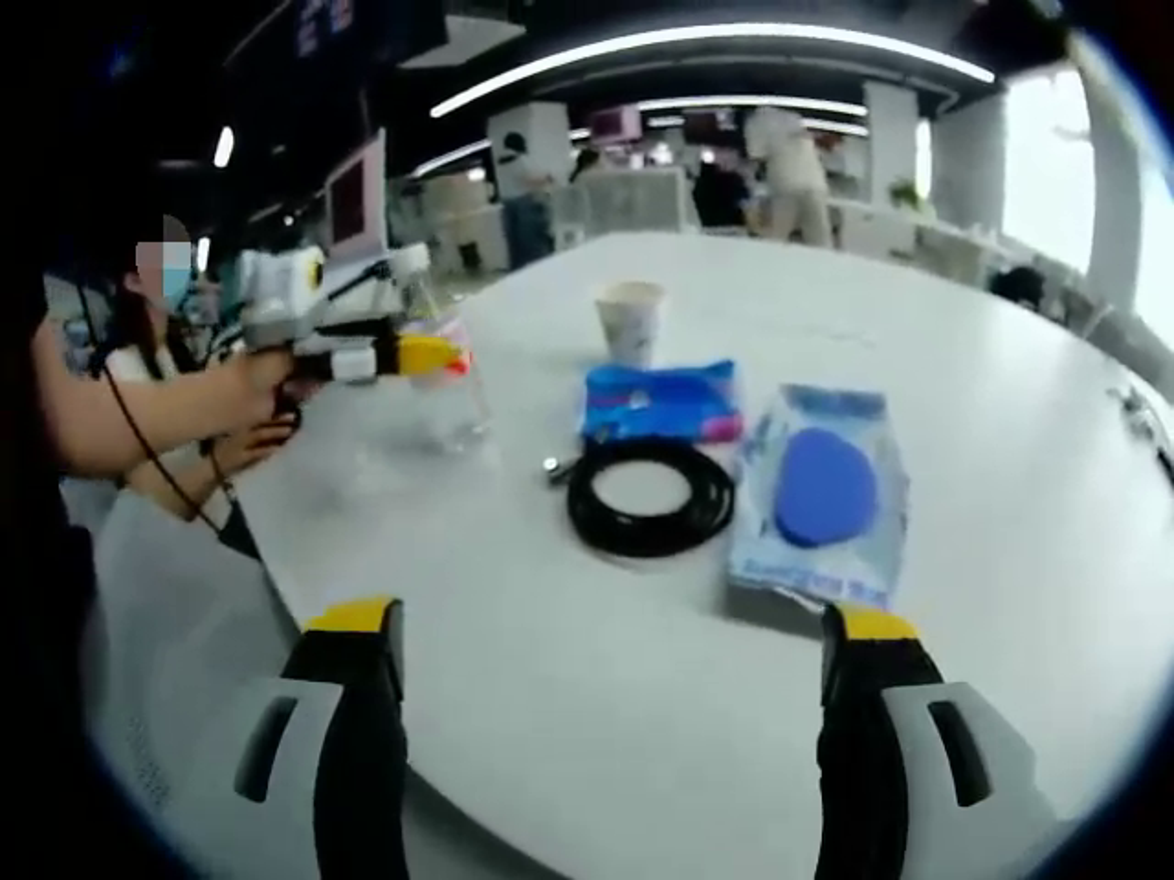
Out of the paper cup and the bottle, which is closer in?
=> The bottle.
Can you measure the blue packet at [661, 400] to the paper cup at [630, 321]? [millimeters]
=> ~86 mm.
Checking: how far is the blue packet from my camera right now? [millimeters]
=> ~326 mm.
